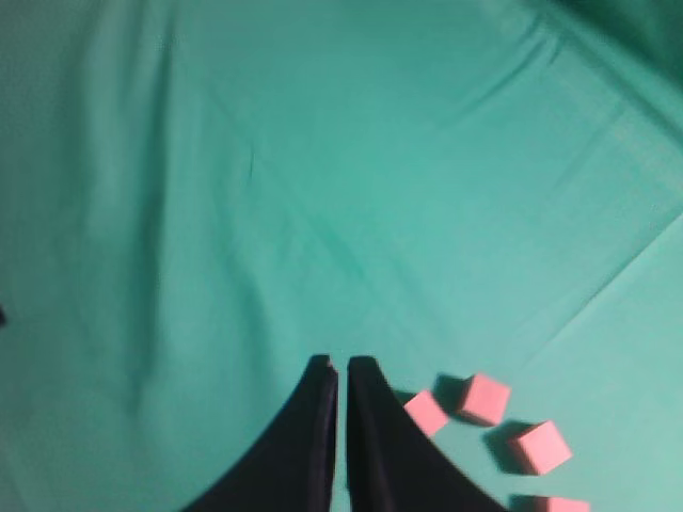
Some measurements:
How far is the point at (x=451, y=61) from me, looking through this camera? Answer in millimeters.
639 mm
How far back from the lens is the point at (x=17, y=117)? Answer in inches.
22.6 in
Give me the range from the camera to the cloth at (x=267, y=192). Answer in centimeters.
54.8 cm
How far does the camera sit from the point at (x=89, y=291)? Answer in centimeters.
49.3 cm
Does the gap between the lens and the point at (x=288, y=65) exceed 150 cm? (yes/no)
No
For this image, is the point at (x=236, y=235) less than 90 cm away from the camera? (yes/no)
Yes
